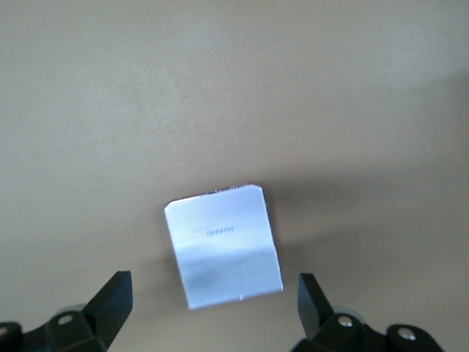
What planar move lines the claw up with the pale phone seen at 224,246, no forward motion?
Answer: 0.3 centimetres right; 0.3 centimetres up
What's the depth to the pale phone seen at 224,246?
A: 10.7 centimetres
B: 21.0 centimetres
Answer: B: 21.0 centimetres
